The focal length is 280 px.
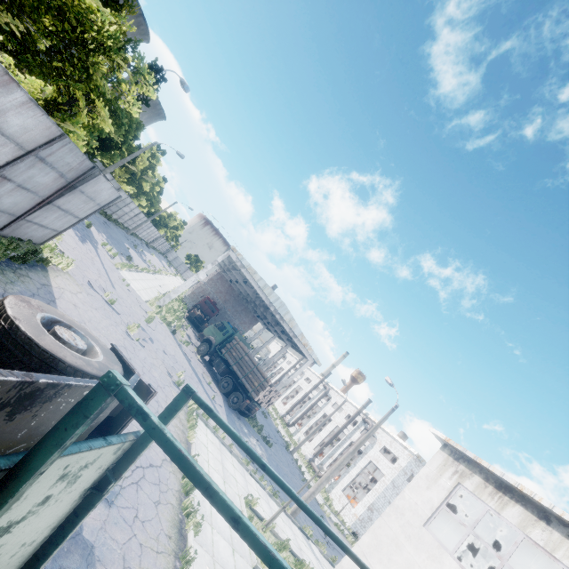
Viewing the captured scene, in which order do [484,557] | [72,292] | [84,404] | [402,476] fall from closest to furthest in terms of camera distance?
[84,404] < [72,292] < [484,557] < [402,476]

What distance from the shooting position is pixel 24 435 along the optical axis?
1.96 meters

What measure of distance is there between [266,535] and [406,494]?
5.87m

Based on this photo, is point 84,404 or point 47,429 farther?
point 47,429

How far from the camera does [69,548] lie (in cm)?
446

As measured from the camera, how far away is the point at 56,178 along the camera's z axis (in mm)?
8828

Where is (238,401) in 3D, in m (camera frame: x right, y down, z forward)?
(-3.49, 8.92, 21.70)

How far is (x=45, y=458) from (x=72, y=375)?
0.87m

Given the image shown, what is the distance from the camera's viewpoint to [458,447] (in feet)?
37.6

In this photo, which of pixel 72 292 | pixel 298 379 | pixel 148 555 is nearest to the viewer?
pixel 148 555

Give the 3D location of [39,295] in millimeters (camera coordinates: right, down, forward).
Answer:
(-7661, 348, 8898)

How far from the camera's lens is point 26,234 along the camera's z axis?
10.2 m

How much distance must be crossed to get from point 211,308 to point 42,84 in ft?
123

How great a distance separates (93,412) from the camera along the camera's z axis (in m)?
1.74

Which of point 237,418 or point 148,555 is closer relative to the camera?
point 148,555

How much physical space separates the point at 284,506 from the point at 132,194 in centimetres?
4878

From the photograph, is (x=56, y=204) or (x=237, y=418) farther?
(x=237, y=418)

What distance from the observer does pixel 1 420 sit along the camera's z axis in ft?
5.63

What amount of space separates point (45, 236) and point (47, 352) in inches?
473

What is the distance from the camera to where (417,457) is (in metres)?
33.0

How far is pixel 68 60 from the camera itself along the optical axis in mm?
8227

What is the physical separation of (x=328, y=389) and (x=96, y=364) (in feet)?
175

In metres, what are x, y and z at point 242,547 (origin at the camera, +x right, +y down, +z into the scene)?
(-1.35, 8.37, 9.06)
